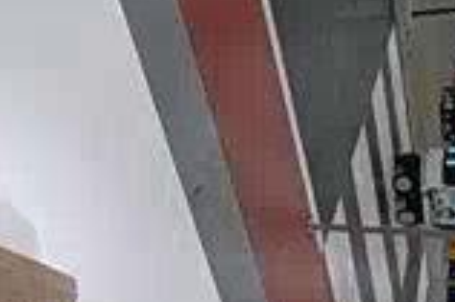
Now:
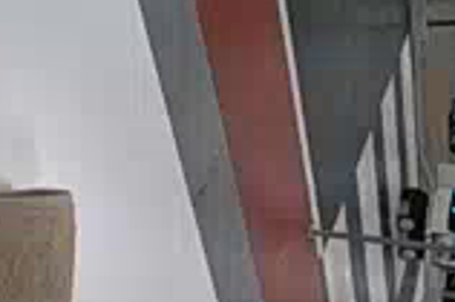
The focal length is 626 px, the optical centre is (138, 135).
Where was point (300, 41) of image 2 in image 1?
[286, 38]
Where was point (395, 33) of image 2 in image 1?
[381, 24]
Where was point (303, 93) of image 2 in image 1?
[293, 89]
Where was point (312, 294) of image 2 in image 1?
[316, 290]
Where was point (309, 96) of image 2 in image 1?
[299, 92]
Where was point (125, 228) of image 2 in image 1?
[113, 209]
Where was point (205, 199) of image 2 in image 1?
[202, 200]
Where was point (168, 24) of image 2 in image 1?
[153, 26]
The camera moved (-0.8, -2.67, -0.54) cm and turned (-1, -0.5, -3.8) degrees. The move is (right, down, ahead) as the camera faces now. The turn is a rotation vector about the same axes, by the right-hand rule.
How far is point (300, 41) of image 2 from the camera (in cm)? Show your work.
Same point in image 1: (286, 38)
Lens distortion: small
Without the rotation = (286, 38) rotated by (1, 0.5, 3.8) degrees = (299, 37)
Disparity in y = 37 - 41 = -4 px, too small to triangulate
Depth ≈ 343.7 cm
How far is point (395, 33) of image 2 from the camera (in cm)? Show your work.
Same point in image 1: (381, 24)
Lens distortion: small
Without the rotation = (381, 24) rotated by (1, 0.5, 3.8) degrees = (395, 29)
Disparity in y = 29 - 33 = -4 px, too small to triangulate
Depth ≈ 581.9 cm
